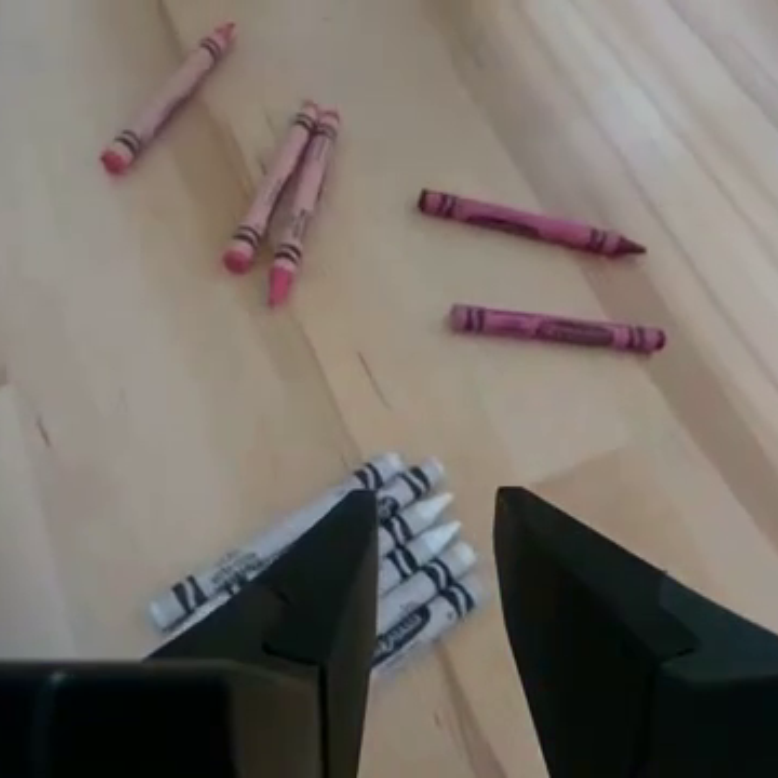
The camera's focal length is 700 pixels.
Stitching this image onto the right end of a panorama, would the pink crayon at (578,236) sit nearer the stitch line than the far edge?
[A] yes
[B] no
[B]

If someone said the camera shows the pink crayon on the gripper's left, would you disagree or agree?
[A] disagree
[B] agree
[A]

